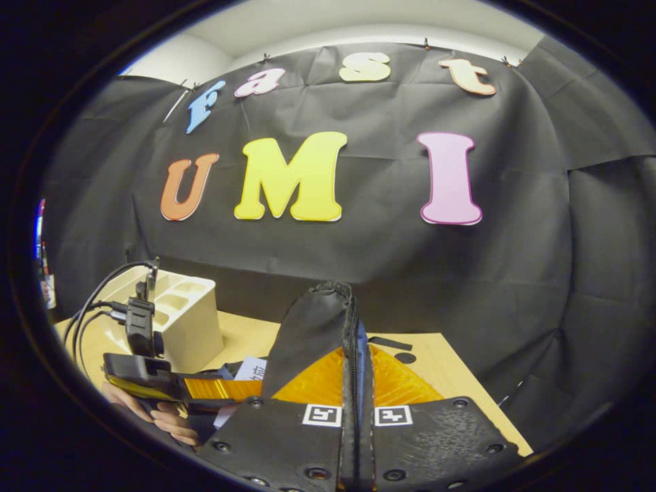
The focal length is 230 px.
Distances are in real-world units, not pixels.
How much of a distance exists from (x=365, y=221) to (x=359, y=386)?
0.548m

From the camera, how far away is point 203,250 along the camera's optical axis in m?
0.726

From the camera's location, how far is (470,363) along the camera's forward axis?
509 mm

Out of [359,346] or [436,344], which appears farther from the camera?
[436,344]

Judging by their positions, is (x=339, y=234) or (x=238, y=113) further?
(x=238, y=113)

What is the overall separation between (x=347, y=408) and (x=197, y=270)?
82.5cm

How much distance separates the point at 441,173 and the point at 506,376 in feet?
2.587

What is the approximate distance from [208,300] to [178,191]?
66.0 centimetres

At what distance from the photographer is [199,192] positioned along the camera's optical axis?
29.76 inches

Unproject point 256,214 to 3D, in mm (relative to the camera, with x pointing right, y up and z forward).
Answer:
(-230, 119, 694)

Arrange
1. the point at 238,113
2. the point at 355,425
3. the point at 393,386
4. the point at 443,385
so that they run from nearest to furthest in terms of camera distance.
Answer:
the point at 355,425 < the point at 393,386 < the point at 443,385 < the point at 238,113

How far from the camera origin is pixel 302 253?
0.646 meters

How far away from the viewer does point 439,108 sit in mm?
550

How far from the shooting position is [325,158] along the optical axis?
0.651 meters

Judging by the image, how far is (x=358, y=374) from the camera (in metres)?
0.097

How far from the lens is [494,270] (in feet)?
1.640

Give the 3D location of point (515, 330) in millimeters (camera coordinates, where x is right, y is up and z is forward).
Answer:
(563, -278, 457)

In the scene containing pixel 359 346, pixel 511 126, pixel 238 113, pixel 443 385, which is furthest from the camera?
pixel 238 113

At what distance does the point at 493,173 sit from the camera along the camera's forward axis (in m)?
0.491

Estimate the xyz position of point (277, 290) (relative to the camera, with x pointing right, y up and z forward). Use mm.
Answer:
(-155, -146, 653)

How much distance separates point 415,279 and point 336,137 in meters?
0.548

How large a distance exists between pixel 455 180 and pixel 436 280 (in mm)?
323

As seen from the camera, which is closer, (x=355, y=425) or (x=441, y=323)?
(x=355, y=425)
